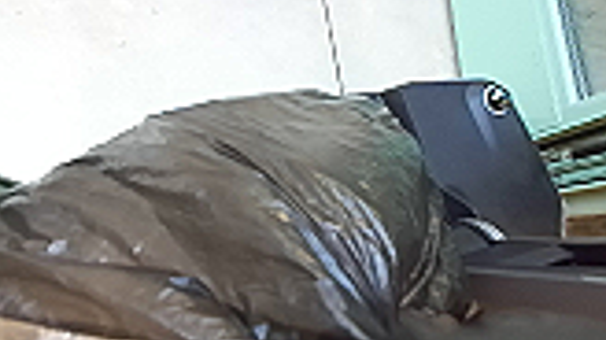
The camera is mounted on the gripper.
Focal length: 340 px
| depth difference (pixel (349, 46) farther than pixel (412, 86)) (centimetres) | 36.5 |
| camera depth of pixel (363, 79) (centimetres) | 92.5 |
| estimated 3D distance, pixel (530, 60) to pixel (363, 79) (centimetres) | 41.9 |
| pixel (349, 46) → pixel (53, 90) length (centimetres) | 71.3 |
| pixel (530, 60)-pixel (408, 127) closer to camera | pixel (408, 127) |
| pixel (408, 127)–pixel (267, 20) distance (centimetres) | 53.4 |
| pixel (53, 90)/pixel (267, 20) closer to camera | pixel (53, 90) |
